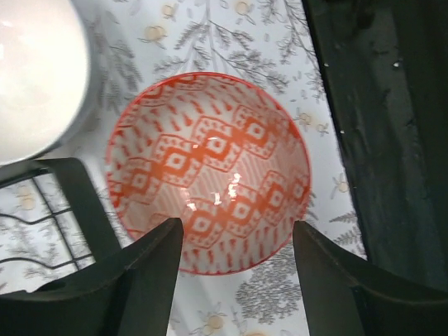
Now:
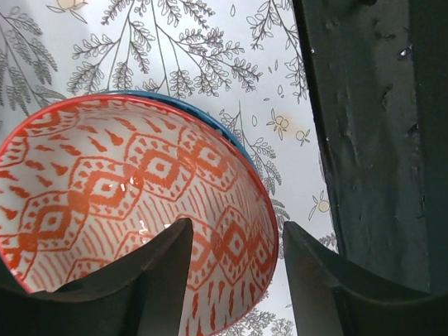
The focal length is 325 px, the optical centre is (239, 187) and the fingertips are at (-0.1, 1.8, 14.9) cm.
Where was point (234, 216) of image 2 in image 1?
[274, 178]
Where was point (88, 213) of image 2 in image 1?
[162, 180]
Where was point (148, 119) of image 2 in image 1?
[213, 102]
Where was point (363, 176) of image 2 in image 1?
[374, 163]
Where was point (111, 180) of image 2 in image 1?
[180, 155]
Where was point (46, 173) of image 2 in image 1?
[141, 141]
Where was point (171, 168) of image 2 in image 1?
[225, 144]
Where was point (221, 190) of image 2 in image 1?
[263, 158]
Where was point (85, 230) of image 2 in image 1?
[160, 193]
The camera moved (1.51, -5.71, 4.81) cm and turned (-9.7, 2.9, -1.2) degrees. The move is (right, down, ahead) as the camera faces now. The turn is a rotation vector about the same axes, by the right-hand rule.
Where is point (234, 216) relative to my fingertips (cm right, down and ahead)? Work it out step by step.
Same point in image 1: (274, 178)
Lens distortion: small
Corrected for the turn = (274, 178) rotated by (9.7, -2.9, 1.2) degrees = (259, 123)
Disparity in y = 123 - 216 = -93 px
Pixels from centre = 123 - 187 = -64 px
Depth = (focal length * move down - pixels from centre * move ahead) / disparity = (325 * (-5.71) - (-64) * 4.81) / (-93) = (-1855.75 - (-307.84)) / (-93) = -1547.91 / (-93) = 16.6 cm
Right of the camera = (x - centre x) * depth / focal length = (234 - 239) * 16.6 / 325 = -0.3 cm
Down from the camera = (y - centre y) * depth / focal length = (216 - 187) * 16.6 / 325 = 1.5 cm
From the fingertips = (right, down, depth) - fingertips = (-0.3, 1.5, 16.6) - (-0.1, 1.8, 14.9) = (-0.2, -0.3, 1.7) cm
If I closed now, would that point be between the fingertips? maybe
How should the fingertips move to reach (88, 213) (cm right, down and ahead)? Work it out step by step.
Same point in image 1: (162, 180)
Lens distortion: small
Corrected for the turn = (162, 180) rotated by (9.7, -2.9, 1.2) degrees = (143, 122)
Disparity in y = 122 - 213 = -91 px
Pixels from centre = 122 - 187 = -65 px
Depth = (focal length * move down - pixels from centre * move ahead) / disparity = (325 * (-5.71) - (-65) * 4.81) / (-91) = (-1855.75 - (-312.65)) / (-91) = -1543.1 / (-91) = 17.0 cm
Right of the camera = (x - centre x) * depth / focal length = (88 - 239) * 17.0 / 325 = -7.9 cm
Down from the camera = (y - centre y) * depth / focal length = (213 - 187) * 17.0 / 325 = 1.4 cm
From the fingertips = (right, down, depth) - fingertips = (-7.9, 1.4, 17.0) - (-0.1, 1.8, 14.9) = (-7.8, -0.4, 2.1) cm
If I closed now, would that point be between the fingertips? no
